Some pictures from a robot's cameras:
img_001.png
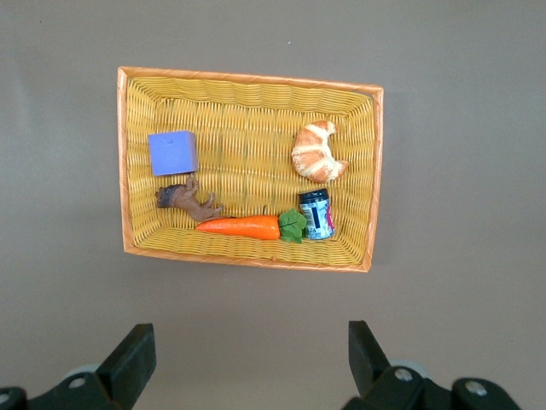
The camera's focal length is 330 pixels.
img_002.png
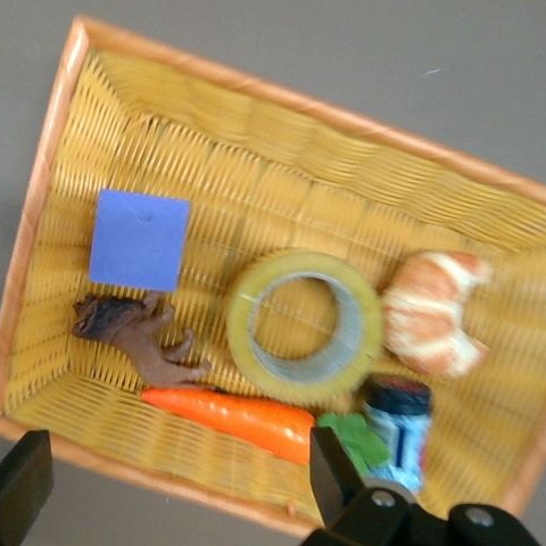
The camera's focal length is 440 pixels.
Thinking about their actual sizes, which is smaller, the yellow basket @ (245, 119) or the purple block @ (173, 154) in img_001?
The purple block.

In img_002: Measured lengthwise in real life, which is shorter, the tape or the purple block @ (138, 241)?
The purple block.

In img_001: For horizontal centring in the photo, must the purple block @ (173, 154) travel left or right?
Right.

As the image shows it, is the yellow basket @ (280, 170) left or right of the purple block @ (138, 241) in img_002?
Right.

